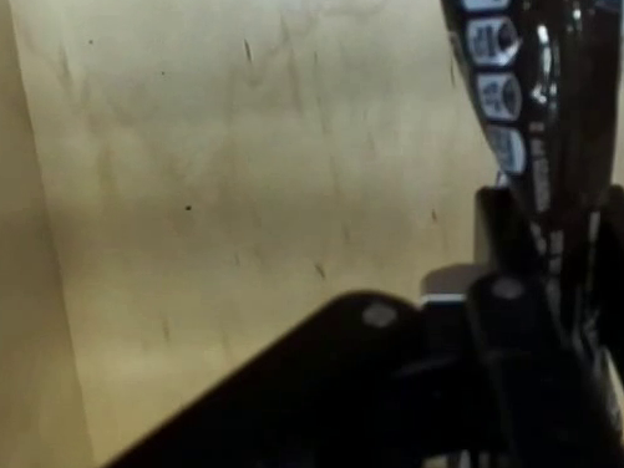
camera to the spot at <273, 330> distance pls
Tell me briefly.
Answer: 0.361 m.
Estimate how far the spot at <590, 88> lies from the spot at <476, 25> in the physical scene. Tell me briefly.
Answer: approx 0.020 m
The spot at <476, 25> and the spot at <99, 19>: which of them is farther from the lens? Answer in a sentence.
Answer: My answer is the spot at <99, 19>.
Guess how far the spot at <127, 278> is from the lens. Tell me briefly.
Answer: Maybe 0.365 m.
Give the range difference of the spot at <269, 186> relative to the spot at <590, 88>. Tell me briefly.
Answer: 0.209 m behind.
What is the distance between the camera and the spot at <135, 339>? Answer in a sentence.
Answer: The camera is 0.372 m from the spot at <135, 339>.
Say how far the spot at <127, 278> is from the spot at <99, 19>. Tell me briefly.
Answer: 0.100 m
